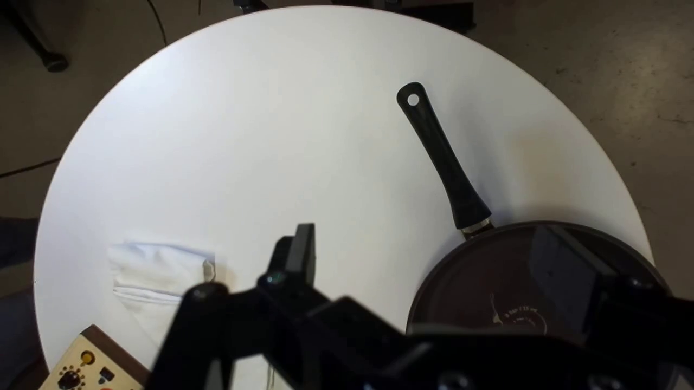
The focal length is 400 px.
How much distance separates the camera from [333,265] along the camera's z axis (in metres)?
0.558

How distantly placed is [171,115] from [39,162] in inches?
49.80

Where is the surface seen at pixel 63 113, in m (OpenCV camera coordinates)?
(-1.014, -0.296, 1.413)

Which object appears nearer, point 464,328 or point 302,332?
point 302,332

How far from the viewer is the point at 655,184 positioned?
43.85 inches

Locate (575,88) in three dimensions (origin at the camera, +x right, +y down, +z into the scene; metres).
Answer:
(0.628, -0.301, 1.104)

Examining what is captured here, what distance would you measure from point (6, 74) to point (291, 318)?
1.849 metres

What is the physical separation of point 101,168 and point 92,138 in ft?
0.147

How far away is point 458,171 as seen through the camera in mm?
429

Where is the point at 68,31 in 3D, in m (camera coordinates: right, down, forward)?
(-0.957, -0.563, 1.356)

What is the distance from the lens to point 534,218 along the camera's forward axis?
1.620 ft

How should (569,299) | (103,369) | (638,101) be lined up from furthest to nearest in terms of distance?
(638,101)
(103,369)
(569,299)

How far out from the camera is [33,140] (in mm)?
1451

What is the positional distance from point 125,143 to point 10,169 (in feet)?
4.304

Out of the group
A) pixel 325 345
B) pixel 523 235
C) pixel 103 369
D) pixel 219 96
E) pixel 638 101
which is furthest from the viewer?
pixel 638 101

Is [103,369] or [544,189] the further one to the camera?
[103,369]

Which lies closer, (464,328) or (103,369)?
(464,328)

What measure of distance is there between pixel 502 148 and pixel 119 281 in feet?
1.914

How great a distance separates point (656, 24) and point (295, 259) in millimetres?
1327

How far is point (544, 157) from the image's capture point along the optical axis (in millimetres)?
480

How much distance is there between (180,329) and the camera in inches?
3.70

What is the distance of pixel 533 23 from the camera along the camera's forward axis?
1094mm

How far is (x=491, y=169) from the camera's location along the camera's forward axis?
0.492 meters
